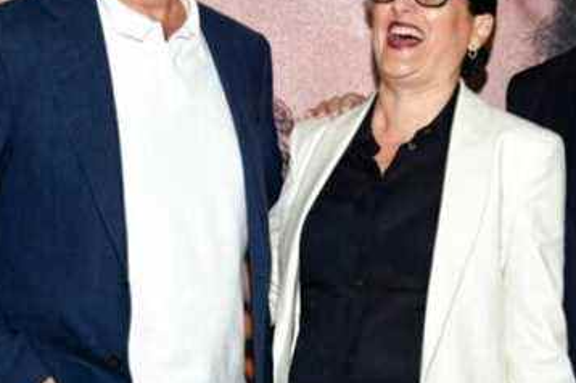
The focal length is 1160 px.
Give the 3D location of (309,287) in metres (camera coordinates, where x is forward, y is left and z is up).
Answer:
(2.35, -0.04, -0.19)

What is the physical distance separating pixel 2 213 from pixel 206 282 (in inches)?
16.6

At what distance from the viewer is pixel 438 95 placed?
7.89 ft

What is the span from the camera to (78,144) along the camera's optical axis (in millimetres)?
2287

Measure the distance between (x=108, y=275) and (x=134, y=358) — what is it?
6.8 inches

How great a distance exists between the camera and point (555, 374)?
2.18m

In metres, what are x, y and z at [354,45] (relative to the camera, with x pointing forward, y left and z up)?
(3.33, -0.19, 0.42)

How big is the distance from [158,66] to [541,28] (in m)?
1.28

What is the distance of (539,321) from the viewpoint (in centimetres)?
218

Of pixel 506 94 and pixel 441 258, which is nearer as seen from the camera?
pixel 441 258

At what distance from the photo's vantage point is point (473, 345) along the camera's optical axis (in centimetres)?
219

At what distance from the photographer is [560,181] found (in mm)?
2254

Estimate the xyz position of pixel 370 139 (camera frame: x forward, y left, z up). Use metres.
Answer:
(2.45, -0.18, 0.11)

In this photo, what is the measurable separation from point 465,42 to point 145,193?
74 centimetres

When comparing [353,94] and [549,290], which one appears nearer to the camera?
[549,290]

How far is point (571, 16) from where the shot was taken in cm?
322

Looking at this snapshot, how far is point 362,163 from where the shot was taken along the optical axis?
2.41m

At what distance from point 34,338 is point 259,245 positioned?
500 millimetres

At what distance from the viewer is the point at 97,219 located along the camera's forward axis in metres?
2.28

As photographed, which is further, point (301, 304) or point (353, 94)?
point (353, 94)

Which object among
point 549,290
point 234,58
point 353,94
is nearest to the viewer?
point 549,290

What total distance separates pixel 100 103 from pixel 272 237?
55 centimetres

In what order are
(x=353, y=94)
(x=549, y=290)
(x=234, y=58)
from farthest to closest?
(x=353, y=94) → (x=234, y=58) → (x=549, y=290)
